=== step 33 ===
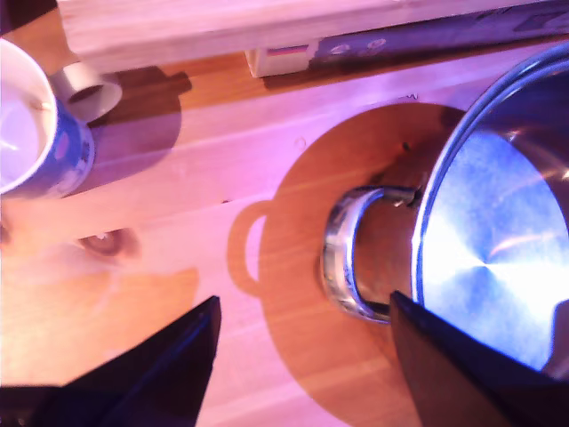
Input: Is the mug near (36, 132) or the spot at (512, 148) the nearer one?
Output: Looks like the mug near (36, 132).
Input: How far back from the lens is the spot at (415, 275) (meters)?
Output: About 0.174 m from the camera.
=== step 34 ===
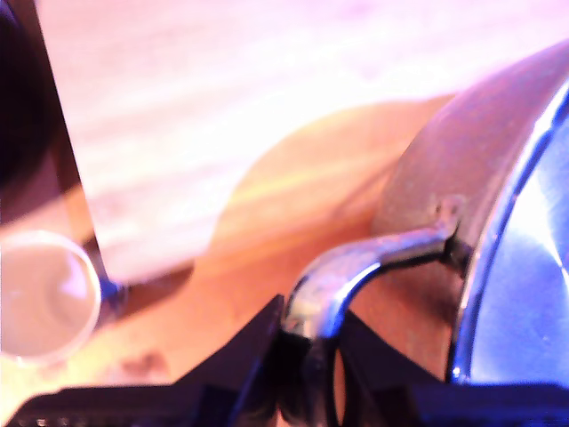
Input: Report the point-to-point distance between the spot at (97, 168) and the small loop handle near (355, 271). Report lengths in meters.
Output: About 0.180 m, straight-line.
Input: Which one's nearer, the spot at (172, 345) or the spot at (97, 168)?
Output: The spot at (97, 168) sits closer.
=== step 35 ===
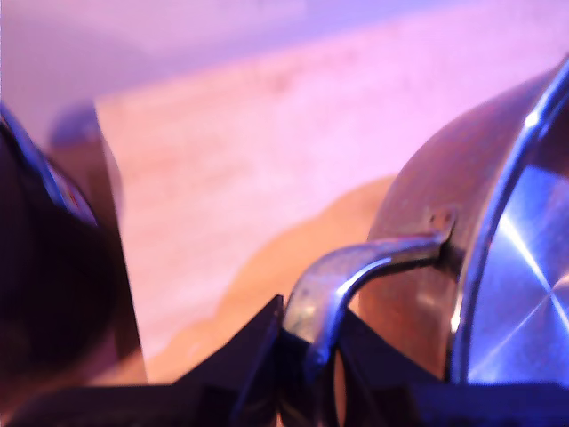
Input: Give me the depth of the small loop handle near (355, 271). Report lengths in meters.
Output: Depth: 0.094 m.
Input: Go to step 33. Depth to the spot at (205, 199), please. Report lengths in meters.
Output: Approximately 0.284 m.
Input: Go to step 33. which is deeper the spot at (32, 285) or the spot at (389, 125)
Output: The spot at (389, 125).
